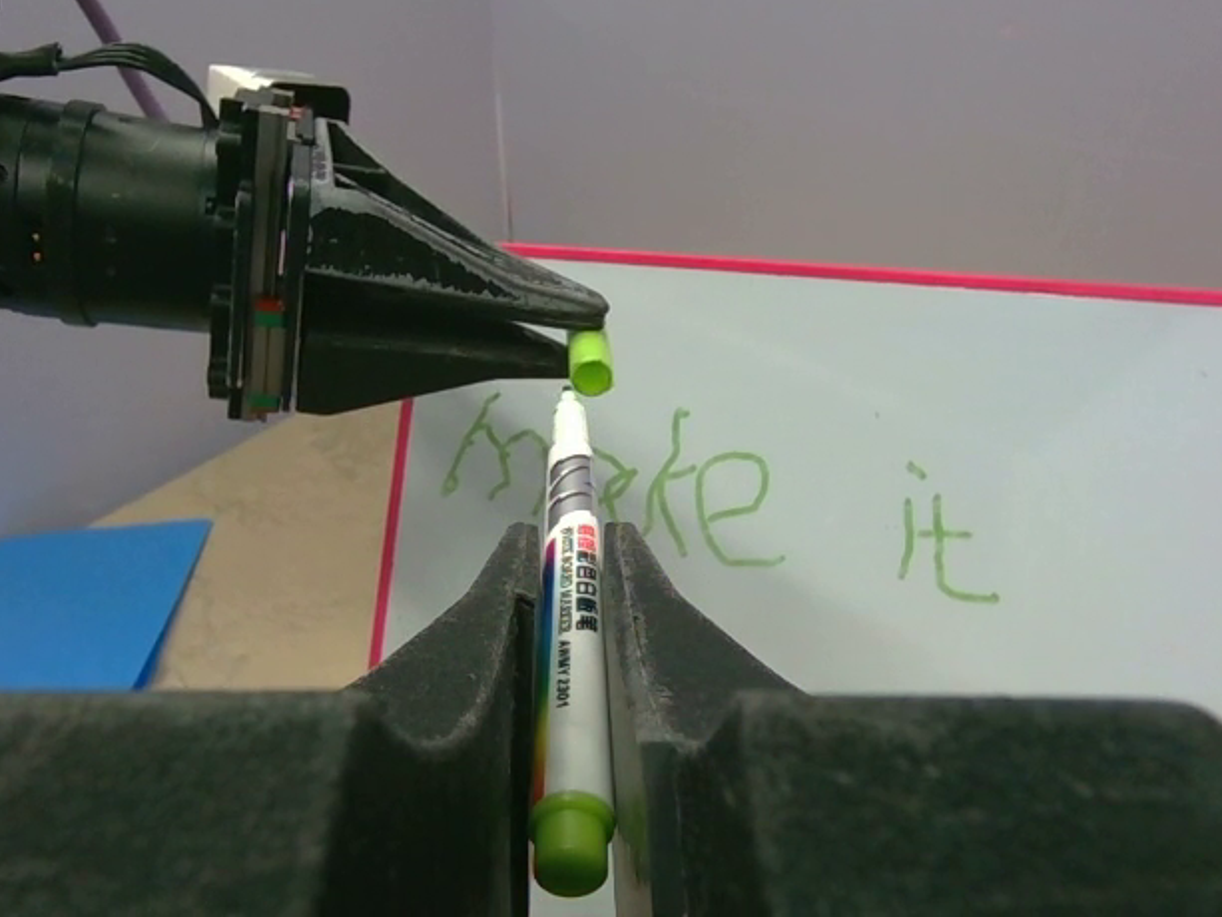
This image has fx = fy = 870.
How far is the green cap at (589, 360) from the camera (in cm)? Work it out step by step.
Physical span ≈ 1.8 cm
Opposite edges: (587, 332), (592, 396)
Apparent span = √((592 - 587)² + (396 - 332)²) = 64 px
Distance from the camera = focal length · physical span / apparent span = 870 · 1.8 / 64 = 24.5 cm
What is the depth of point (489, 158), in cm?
89.2
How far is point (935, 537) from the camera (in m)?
0.340
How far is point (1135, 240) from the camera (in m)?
0.586
